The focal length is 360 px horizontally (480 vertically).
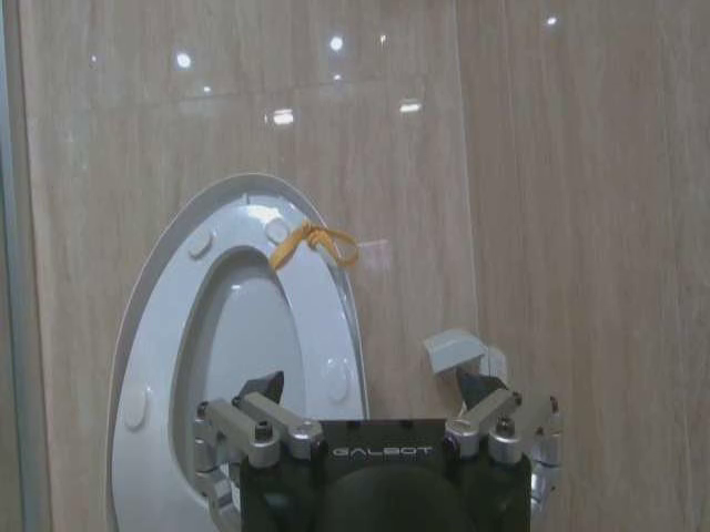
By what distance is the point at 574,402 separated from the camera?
52.2 cm

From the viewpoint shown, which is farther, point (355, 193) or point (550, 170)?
point (355, 193)

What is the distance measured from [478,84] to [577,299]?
1.490ft

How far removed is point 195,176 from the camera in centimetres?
89.3

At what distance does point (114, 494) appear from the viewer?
0.529m

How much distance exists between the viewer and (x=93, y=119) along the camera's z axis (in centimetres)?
88.9

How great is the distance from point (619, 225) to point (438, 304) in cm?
50.7

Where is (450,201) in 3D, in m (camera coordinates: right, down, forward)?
(0.229, -0.134, 0.906)

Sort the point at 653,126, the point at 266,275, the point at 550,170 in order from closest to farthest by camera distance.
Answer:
the point at 653,126 < the point at 550,170 < the point at 266,275

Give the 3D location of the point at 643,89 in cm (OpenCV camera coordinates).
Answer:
(29.7, -14.4, 37.8)

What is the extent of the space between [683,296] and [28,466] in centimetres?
126.3

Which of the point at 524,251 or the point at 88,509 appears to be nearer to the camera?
the point at 524,251

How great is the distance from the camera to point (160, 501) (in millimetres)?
525

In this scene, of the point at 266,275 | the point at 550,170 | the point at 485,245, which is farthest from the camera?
the point at 485,245

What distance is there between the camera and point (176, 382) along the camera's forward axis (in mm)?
567

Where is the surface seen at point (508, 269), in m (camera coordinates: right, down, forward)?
(0.292, -0.004, 0.710)

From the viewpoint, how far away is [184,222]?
634 millimetres

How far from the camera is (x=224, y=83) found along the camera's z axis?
0.888 metres

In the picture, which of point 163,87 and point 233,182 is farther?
point 163,87

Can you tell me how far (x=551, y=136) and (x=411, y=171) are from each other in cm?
39.9

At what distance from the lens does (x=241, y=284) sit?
631 millimetres

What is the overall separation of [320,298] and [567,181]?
38.0 centimetres

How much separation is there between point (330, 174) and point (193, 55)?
0.400 m
